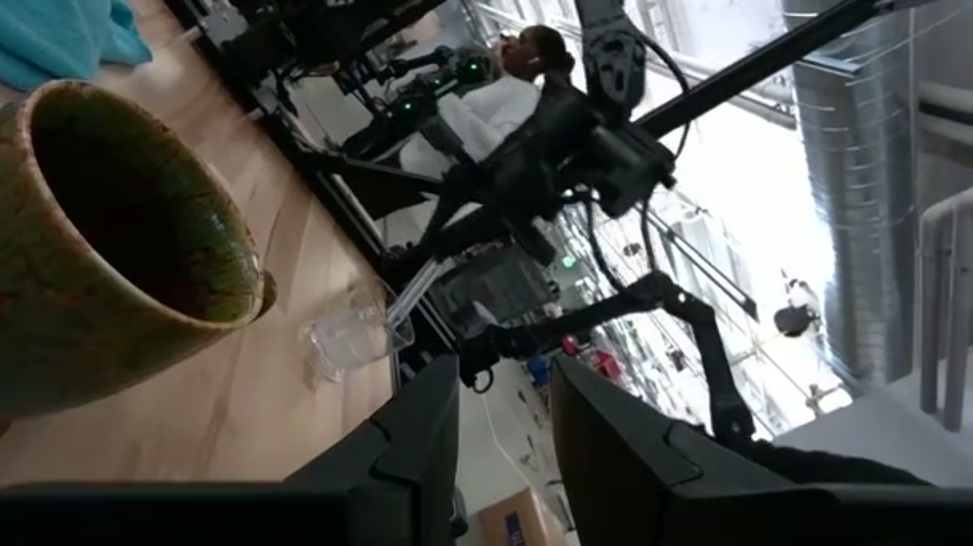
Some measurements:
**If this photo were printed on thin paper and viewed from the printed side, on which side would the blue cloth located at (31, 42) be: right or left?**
left

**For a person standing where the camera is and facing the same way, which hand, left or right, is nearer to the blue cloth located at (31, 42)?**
left

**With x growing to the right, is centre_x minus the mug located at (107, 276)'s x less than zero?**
no

